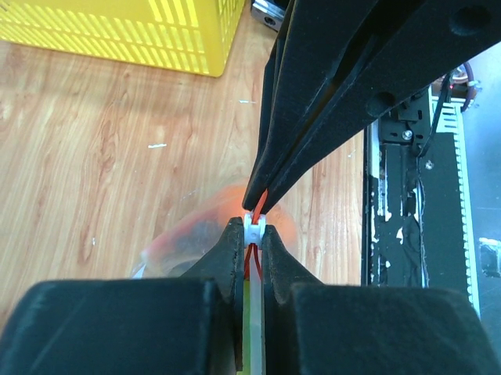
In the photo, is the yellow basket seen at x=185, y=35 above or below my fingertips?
Above
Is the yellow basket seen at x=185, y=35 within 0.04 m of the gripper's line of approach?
No
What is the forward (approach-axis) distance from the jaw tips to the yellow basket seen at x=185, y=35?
About 299 mm
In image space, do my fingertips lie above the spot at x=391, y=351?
Yes
